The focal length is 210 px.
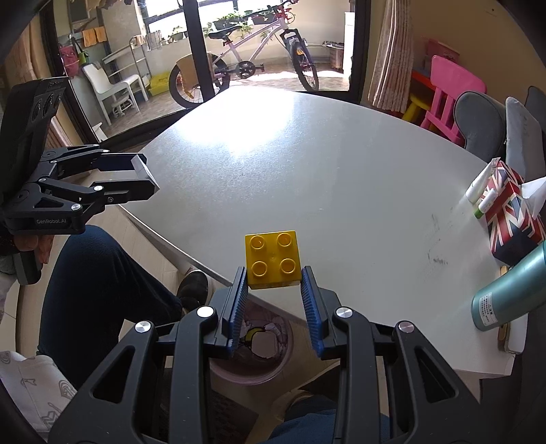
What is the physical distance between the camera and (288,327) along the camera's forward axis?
16.14 inches

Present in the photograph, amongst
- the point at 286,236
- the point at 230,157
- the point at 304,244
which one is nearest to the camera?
the point at 286,236

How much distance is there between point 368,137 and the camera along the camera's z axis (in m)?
0.38

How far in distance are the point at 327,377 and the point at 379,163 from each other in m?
0.56

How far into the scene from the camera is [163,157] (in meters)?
0.40

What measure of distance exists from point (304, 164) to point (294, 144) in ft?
0.20

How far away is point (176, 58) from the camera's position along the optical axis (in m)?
1.95

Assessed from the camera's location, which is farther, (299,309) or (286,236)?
(299,309)

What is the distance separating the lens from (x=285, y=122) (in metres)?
0.43

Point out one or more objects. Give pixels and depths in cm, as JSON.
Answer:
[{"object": "yellow toy brick", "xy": [273, 258], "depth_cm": 12.1}]

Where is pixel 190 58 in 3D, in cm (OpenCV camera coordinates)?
(-59.7, -118.2, 109.3)

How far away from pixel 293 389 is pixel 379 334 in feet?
1.96

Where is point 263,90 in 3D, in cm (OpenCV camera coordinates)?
(-3.0, -40.8, 56.6)

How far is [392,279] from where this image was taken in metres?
0.22

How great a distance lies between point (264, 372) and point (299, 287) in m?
0.35

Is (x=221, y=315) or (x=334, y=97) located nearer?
(x=221, y=315)

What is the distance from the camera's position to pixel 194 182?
0.34 metres

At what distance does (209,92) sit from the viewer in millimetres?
1174
